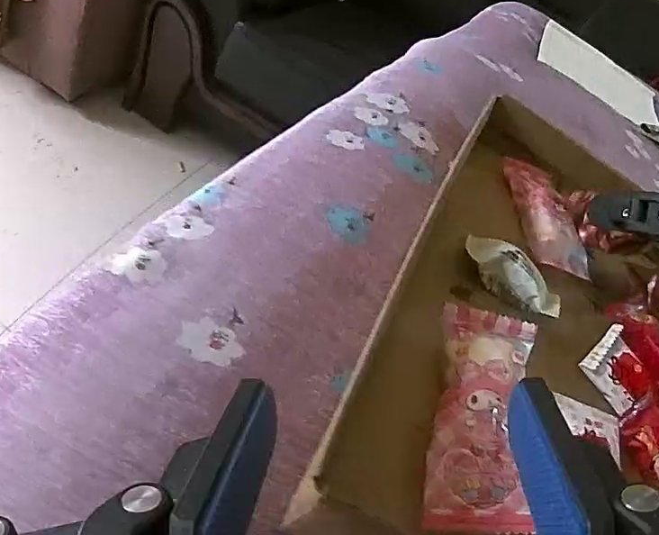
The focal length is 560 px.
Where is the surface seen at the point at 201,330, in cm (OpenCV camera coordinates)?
(-4.3, 2.1, 18.0)

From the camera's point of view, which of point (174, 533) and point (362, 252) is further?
point (362, 252)

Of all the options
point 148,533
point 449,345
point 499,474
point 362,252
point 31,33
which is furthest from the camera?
point 31,33

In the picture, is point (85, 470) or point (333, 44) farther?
point (333, 44)

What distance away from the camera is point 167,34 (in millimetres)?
1253

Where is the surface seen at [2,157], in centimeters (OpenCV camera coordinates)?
(-77.2, -24.6, 112.1)

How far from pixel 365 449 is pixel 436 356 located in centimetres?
5.6

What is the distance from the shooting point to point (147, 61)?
1.323 m

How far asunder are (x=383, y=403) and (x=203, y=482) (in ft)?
0.382

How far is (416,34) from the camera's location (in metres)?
1.420

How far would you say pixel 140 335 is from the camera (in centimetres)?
17.1

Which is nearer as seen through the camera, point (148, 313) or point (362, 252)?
point (148, 313)

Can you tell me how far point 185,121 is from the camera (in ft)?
4.574

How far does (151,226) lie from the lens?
0.210 metres

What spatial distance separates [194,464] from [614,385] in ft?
0.690

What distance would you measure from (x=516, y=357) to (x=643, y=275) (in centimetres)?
14.5

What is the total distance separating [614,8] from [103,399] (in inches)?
64.09

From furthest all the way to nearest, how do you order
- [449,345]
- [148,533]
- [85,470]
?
[449,345] > [85,470] > [148,533]

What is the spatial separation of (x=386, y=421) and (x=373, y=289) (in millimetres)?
57

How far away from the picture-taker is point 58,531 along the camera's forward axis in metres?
0.076

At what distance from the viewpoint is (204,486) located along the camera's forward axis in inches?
3.31

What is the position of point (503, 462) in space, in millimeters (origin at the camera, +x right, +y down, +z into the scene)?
(59, 68, 178)

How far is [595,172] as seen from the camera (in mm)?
337
